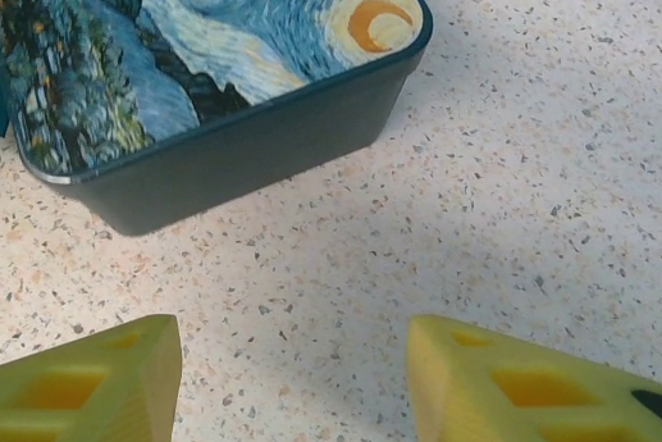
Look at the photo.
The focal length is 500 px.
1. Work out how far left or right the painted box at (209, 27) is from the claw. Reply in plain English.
The left/right displacement of the painted box relative to the tool tip is 1.0 in to the left.
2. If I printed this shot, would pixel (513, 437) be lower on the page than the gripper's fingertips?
Yes.
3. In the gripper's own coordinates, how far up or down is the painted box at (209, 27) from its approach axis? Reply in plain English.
The TCP, moving up or down in the end effector's frame to center on the painted box at (209, 27), needs to go 1.5 in up.
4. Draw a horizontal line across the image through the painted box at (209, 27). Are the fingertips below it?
Yes.
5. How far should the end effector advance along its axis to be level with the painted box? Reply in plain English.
Projected onto the approach axis, the distance from the fingertips to the painted box comes to 3.4 in.
